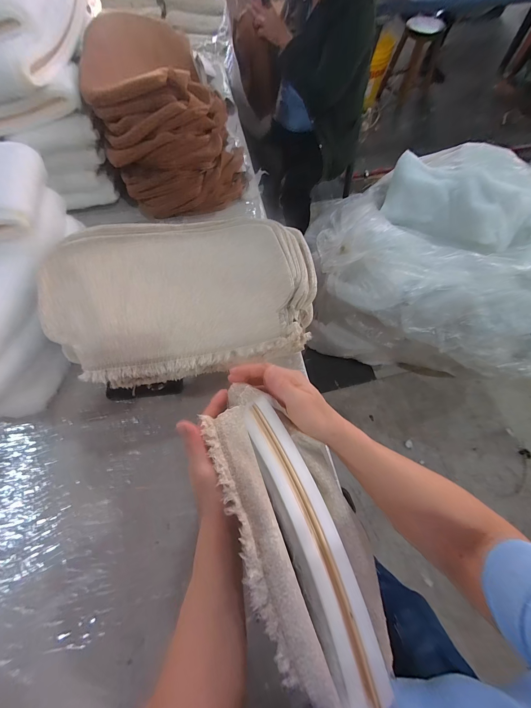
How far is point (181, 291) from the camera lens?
53.2cm

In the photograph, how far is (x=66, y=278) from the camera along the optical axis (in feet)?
1.628

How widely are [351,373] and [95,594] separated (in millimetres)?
1216

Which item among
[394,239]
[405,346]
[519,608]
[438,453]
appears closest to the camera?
[519,608]

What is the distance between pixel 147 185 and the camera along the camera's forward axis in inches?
29.09

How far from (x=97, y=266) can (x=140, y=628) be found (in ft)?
2.074

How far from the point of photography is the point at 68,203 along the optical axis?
78.2 cm

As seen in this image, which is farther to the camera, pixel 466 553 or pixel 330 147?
pixel 330 147

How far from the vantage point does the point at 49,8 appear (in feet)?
2.026

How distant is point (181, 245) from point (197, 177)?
0.970ft

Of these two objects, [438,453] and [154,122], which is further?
[438,453]

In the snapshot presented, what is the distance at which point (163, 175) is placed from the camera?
28.28 inches

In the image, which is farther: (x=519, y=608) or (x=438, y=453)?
(x=438, y=453)

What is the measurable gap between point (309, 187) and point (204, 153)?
799mm

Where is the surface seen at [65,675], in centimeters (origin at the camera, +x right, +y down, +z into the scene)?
(-32.3, 52.0, 44.4)

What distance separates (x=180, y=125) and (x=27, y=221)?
1.338 ft

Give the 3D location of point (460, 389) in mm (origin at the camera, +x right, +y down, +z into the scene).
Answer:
(956, 175, 1348)

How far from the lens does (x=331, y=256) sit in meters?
1.047

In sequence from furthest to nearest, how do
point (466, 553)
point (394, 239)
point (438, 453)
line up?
1. point (438, 453)
2. point (394, 239)
3. point (466, 553)

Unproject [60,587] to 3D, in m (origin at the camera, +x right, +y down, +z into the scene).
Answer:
(-0.366, 0.417, 0.491)

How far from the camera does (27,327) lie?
51.6 centimetres

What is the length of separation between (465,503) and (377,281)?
2.572 ft

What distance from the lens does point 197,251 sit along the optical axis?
56.8 centimetres
